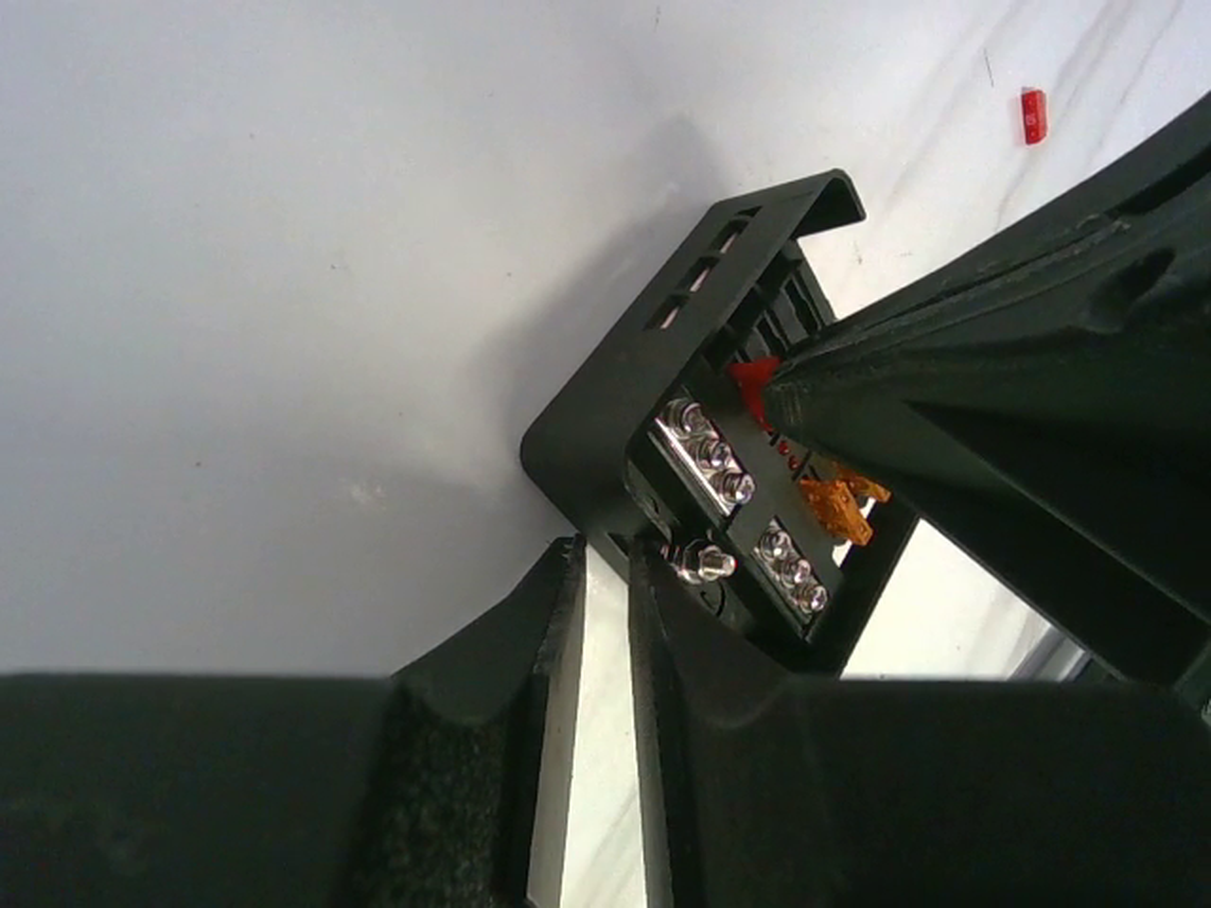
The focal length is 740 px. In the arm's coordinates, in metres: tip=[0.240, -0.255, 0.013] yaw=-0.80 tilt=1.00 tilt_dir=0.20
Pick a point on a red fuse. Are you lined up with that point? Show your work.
Red fuse: at (1032, 95)
Spot straight below the gripper: (575, 546)
Gap right in the picture ≈ 0.212 m
Gap up in the picture ≈ 0.141 m
Picture right, in the arm's axes = (cos(yaw), sin(yaw)) = (cos(-0.80), sin(-0.80)) = (0.697, -0.717)
Picture up, in the arm's axes = (-sin(yaw), cos(yaw)) = (0.717, 0.697)
Move = gap right × picture right + gap up × picture up = 0.212 × (0.697, -0.717) + 0.141 × (0.717, 0.697) = (0.249, -0.054) m
Target = tip + move = (0.240, -0.255) + (0.249, -0.054) = (0.489, -0.309) m
Length of the move = √(0.249² + (-0.054)²) = 0.255 m
Lined up (within 0.02 m)? 0.255 ≥ 0.02, so no
